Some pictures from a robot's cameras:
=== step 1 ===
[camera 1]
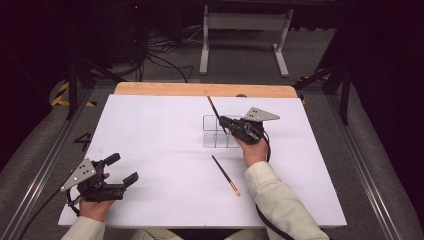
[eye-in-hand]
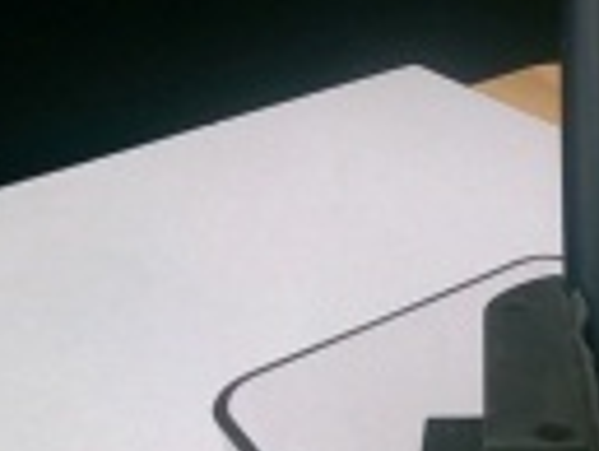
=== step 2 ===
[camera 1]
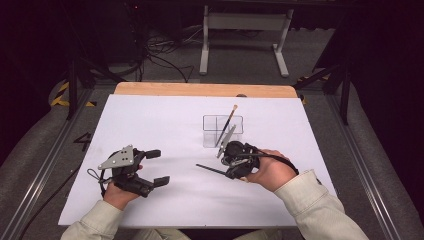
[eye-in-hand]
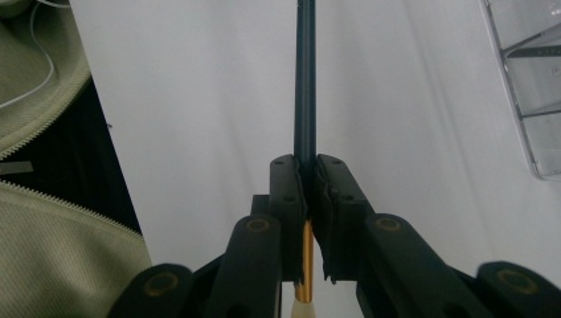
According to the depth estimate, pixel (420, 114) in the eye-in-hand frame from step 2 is 18 cm from the camera.
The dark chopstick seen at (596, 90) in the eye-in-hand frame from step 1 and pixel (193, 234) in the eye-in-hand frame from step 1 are 36 cm apart.
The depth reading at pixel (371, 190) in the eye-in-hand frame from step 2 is 18 cm.
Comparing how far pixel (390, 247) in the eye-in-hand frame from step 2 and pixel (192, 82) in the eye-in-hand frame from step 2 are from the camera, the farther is pixel (192, 82) in the eye-in-hand frame from step 2.
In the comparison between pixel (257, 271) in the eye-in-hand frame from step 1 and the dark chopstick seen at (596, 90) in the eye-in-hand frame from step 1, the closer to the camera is the dark chopstick seen at (596, 90) in the eye-in-hand frame from step 1.
